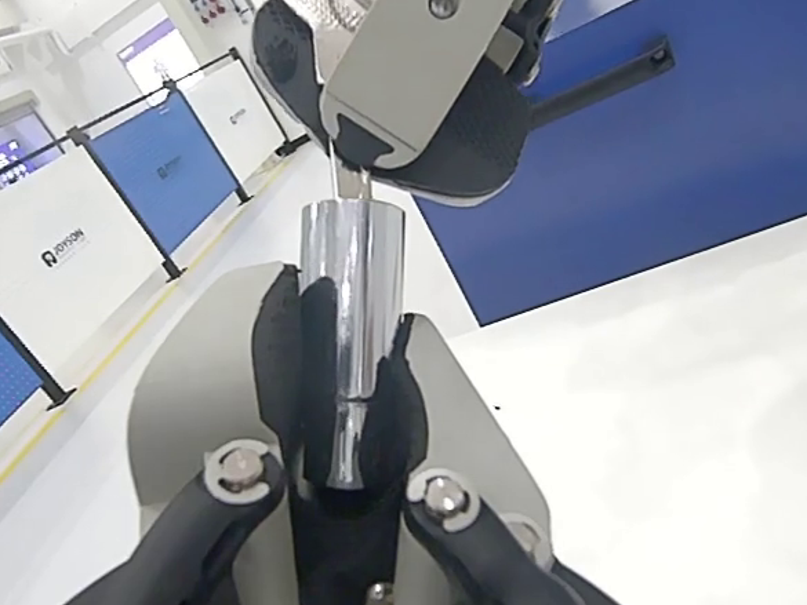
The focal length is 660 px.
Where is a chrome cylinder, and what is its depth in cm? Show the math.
Position in the image: (352, 241)
Edge pixels: (345, 488), (354, 199)
Size in the image = √((354 − 345)² + (488 − 199)²) = 289 px
True size ≈ 5.0 cm
Depth = focal length × true size / size in the image = 660 × 5.0 / 289 = 11.4 cm
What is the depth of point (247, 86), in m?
6.207
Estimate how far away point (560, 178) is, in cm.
64.0
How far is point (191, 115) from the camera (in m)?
5.330
